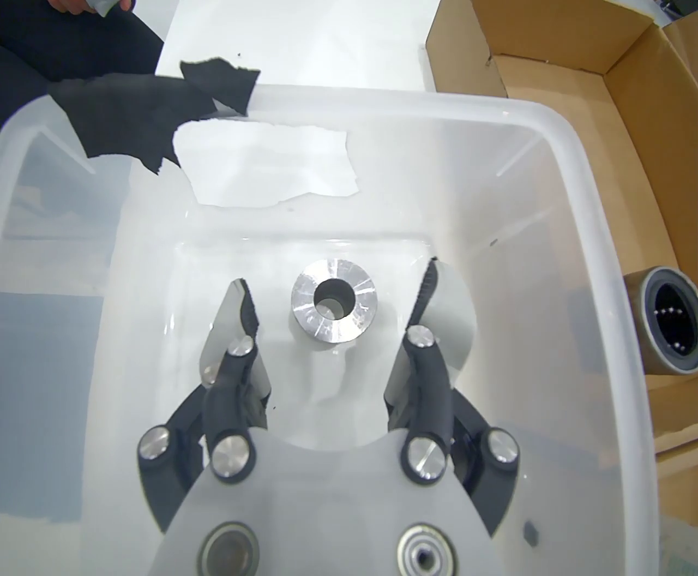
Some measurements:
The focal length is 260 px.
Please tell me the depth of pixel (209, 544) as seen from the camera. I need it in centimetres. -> 4.4 cm.
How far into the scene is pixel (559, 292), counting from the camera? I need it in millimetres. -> 89 mm.
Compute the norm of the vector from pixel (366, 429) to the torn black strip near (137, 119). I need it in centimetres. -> 17.8 cm.
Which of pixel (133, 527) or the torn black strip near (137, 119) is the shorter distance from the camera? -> The torn black strip near (137, 119).
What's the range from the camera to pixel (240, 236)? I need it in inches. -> 6.7 in.
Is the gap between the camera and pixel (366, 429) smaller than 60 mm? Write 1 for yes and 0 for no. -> 0
